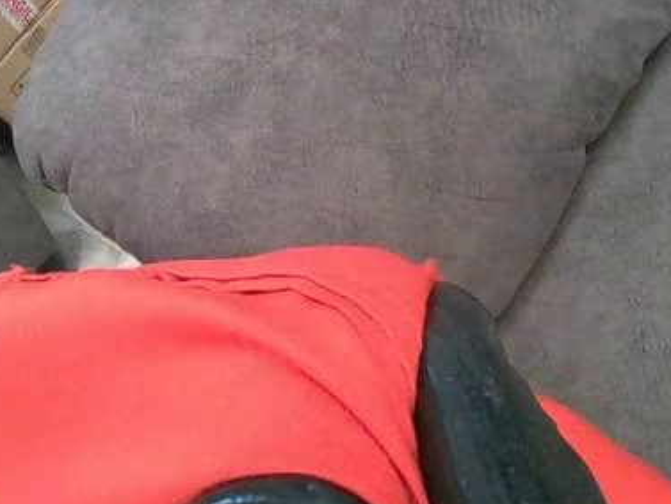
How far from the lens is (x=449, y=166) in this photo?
302 mm

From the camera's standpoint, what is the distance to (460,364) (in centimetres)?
6.8

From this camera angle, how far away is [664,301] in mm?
330

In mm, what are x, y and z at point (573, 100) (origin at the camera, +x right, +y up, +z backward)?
(106, 68, -330)

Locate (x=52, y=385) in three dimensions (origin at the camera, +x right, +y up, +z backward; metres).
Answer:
(-0.038, -0.018, -0.095)

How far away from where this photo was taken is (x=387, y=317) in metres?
0.073

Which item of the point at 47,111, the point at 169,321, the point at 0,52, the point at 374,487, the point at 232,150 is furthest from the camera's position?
the point at 0,52

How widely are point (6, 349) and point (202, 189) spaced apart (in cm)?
19.8

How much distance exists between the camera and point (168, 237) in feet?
1.003

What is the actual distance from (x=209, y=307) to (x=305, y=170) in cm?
21.8

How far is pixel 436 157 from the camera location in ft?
0.986

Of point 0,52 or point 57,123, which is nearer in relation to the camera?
point 57,123

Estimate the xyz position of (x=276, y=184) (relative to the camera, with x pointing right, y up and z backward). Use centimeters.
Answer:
(-2.4, 2.7, -29.0)

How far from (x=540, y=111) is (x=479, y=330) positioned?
0.871ft

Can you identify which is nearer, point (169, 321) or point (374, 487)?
point (374, 487)

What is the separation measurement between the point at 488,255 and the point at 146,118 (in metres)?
0.160

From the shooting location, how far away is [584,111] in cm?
33.6

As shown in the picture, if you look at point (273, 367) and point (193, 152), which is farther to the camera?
point (193, 152)

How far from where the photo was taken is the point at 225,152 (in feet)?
0.964

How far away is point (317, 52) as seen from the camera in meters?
0.297

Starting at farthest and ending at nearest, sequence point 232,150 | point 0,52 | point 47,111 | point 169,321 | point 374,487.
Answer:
1. point 0,52
2. point 47,111
3. point 232,150
4. point 169,321
5. point 374,487

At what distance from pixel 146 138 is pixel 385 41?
4.28 inches
